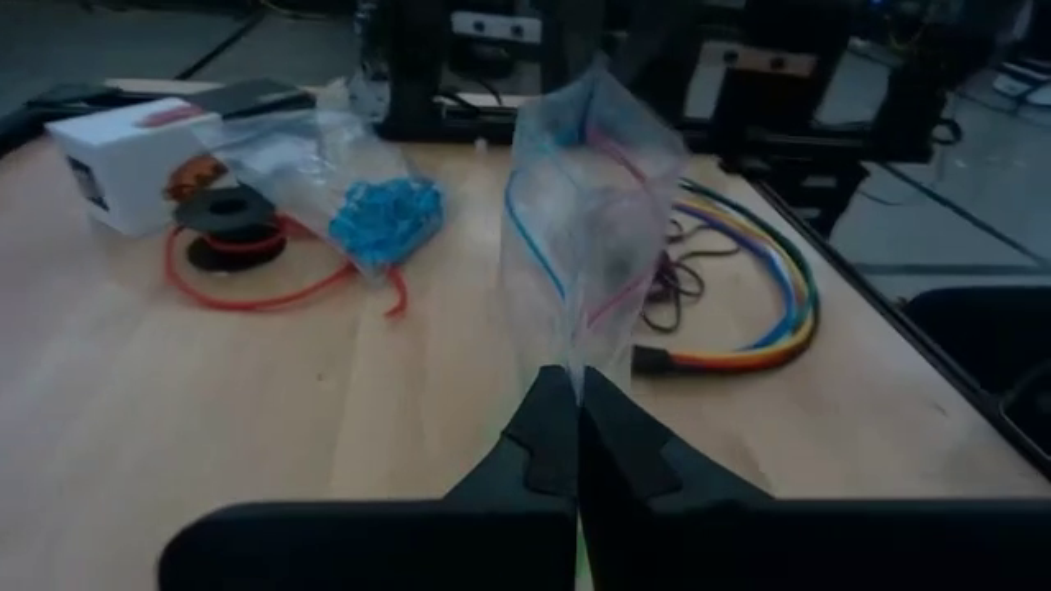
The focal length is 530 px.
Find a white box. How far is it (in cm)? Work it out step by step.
Location: (125, 156)
Edges: (129, 108), (155, 230)
Size in pixels = √((155 - 129)² + (230 - 108)²) = 125 px
True size ≈ 9.2 cm
Depth = focal length × true size / size in pixels = 530 × 9.2 / 125 = 39.0 cm
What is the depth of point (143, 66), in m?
2.911
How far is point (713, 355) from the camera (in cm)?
32.0
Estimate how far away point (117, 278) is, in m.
0.352
